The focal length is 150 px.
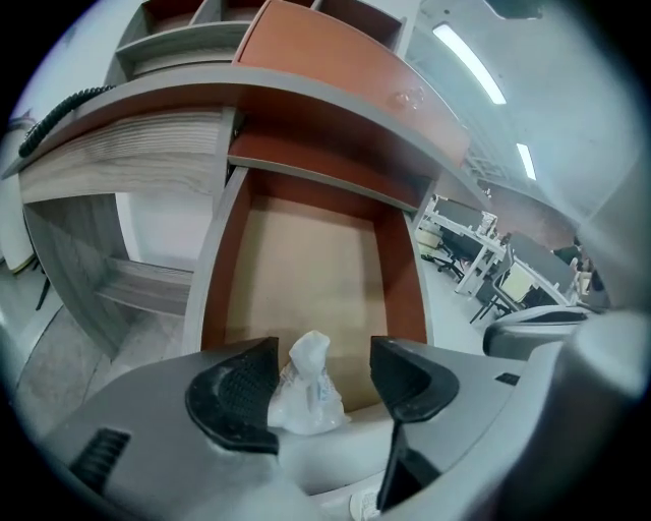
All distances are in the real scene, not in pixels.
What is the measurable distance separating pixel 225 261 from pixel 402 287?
17.4cm

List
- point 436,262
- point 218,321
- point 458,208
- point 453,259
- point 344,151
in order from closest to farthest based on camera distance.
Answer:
point 218,321 → point 344,151 → point 458,208 → point 453,259 → point 436,262

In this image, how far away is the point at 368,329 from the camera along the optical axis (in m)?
0.159

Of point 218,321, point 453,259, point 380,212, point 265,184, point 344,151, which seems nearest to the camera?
point 218,321

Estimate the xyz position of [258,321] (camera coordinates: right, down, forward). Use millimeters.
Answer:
(-61, 55, 126)

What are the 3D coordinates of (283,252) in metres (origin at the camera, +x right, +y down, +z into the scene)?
(-0.046, -0.008, 0.158)

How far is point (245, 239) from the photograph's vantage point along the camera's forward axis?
0.485 ft

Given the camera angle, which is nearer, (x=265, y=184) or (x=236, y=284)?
(x=236, y=284)

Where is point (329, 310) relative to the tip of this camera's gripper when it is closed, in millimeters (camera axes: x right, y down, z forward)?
(-5, -1, 43)

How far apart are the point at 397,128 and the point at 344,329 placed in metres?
0.179

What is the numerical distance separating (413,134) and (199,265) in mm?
168

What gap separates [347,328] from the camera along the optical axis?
0.499 ft

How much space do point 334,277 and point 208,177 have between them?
0.158 meters

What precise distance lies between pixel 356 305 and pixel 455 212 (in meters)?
2.440

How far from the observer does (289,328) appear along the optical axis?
133 mm

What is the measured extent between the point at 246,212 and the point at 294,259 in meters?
0.073

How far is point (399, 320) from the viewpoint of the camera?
6.08 inches

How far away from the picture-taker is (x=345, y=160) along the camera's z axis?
0.129 metres

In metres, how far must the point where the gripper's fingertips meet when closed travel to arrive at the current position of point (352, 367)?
0.067

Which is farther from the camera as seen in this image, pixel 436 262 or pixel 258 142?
pixel 436 262

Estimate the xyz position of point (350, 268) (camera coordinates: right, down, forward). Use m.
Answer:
(0.029, 0.009, 0.181)

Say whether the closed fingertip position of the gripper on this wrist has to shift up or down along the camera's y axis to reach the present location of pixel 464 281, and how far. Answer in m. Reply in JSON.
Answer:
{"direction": "down", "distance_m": 0.213}

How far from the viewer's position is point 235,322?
0.118 meters

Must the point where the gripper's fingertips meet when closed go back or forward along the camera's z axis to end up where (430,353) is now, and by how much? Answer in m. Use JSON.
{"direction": "back", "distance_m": 0.058}

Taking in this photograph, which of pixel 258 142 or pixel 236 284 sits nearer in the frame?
pixel 258 142

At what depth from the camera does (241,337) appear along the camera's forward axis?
0.118 metres

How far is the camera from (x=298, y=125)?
0.108m
